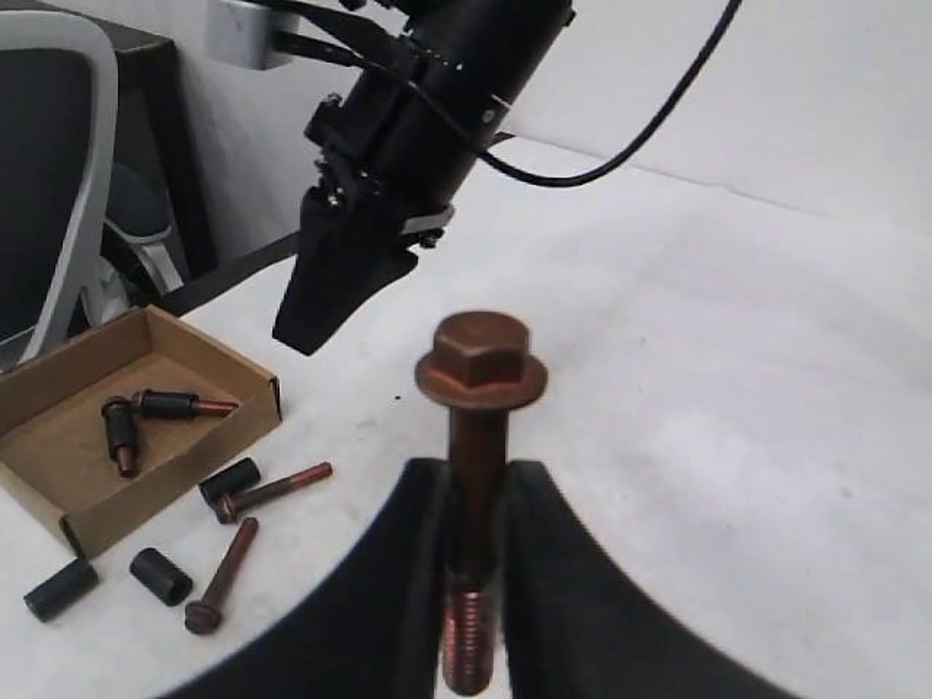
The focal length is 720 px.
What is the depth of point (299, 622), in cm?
7.1
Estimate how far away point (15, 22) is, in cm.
58.9
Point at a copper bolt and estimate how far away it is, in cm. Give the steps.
Location: (230, 506)
Edges: (215, 513), (331, 474)
Size in the image = sqrt((331 - 215)^2 + (513 - 474)^2) = 122 px
Real size: about 7.3 cm
Distance = focal length * real size / size in the image = 720 * 7.3 / 122 = 43.1 cm
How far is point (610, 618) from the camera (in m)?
0.07
